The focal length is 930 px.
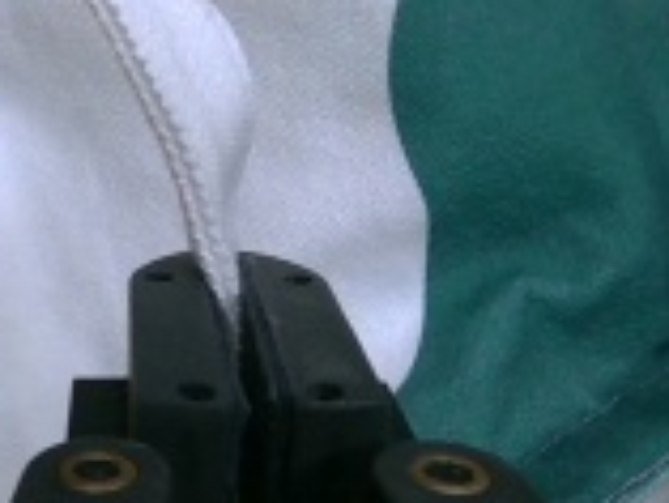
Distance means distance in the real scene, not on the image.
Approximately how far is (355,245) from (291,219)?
1.3cm

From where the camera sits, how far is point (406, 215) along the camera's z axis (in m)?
0.184

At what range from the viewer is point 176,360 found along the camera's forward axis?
0.292 ft

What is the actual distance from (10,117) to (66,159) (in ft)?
0.051

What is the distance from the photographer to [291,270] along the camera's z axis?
0.385ft

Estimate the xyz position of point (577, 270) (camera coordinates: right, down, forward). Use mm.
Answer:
(46, 4, 195)

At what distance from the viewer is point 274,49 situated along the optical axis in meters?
0.179

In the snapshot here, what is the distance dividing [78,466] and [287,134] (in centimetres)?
11.4

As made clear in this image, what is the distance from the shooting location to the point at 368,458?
0.274 ft

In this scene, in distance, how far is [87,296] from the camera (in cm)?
18.2

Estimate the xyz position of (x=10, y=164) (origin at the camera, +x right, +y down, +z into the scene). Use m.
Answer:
(-0.068, -0.019, 0.187)

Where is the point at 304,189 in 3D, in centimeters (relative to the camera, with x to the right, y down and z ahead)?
(-0.7, -1.2, 18.0)

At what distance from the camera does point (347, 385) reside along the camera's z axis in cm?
8.7

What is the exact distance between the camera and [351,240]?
0.181 m

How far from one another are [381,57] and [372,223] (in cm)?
3.1

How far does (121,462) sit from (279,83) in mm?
116

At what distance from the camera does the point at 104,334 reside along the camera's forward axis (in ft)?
0.594
